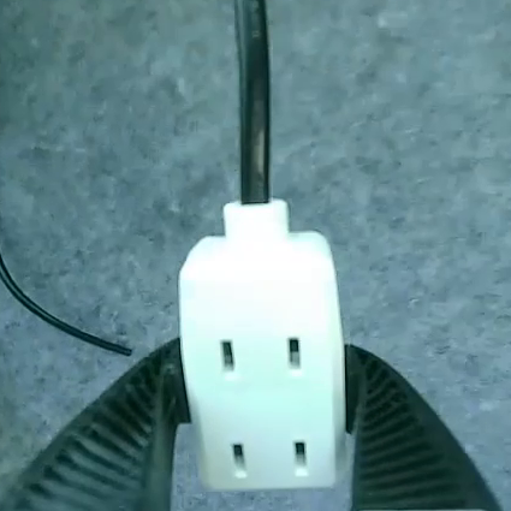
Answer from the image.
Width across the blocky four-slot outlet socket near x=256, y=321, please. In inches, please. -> about 1.3 in
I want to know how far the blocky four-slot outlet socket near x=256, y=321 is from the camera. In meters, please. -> about 0.109 m
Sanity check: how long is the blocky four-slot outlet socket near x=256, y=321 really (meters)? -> about 0.061 m
